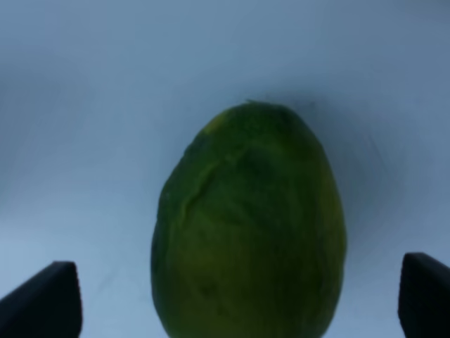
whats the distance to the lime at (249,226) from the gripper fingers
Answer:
0.6 in
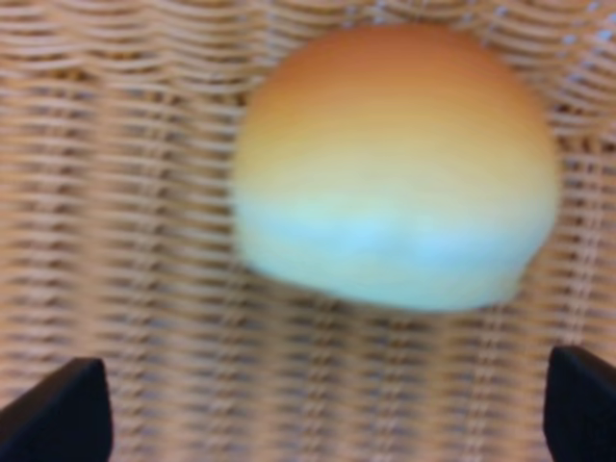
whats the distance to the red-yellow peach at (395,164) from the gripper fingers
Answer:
1.8 in
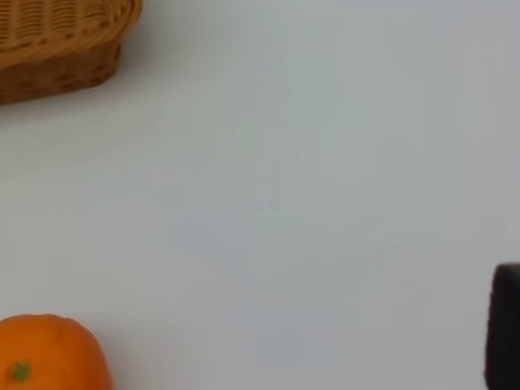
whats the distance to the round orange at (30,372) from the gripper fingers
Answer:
9.7 in
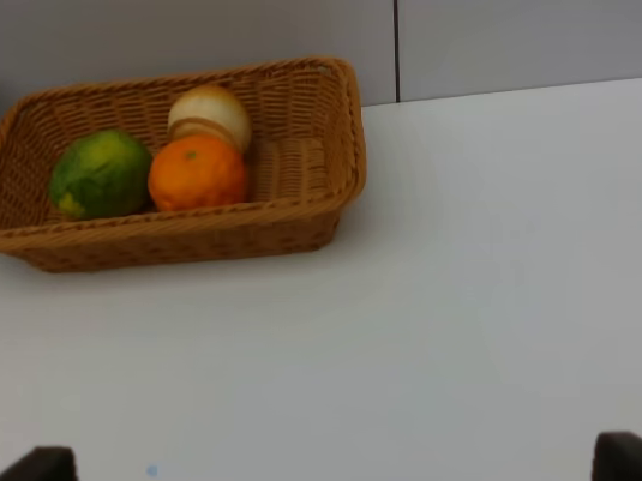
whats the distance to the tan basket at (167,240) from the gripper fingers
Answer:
16.4 in
